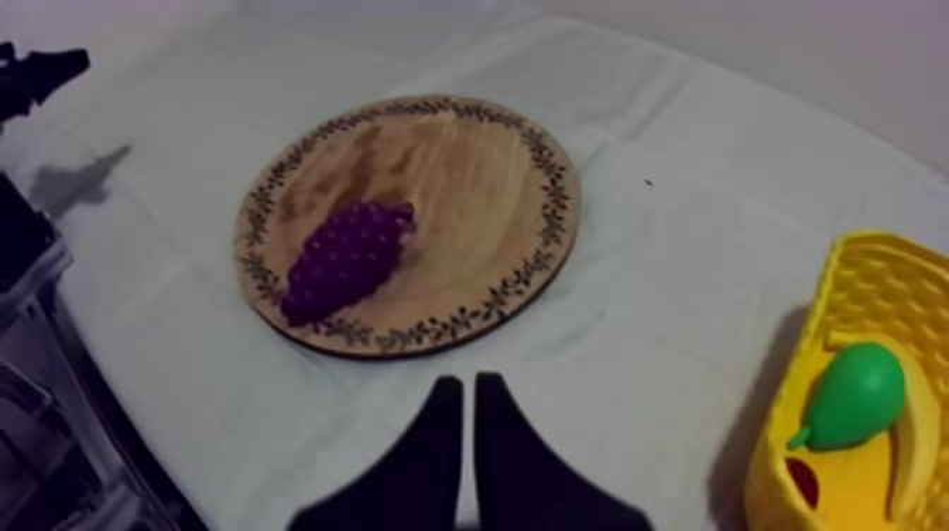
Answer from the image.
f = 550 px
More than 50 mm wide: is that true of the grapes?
Yes

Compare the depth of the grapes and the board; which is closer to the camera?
The grapes

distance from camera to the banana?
284 mm

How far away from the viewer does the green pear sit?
292 mm

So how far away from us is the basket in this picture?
311 mm

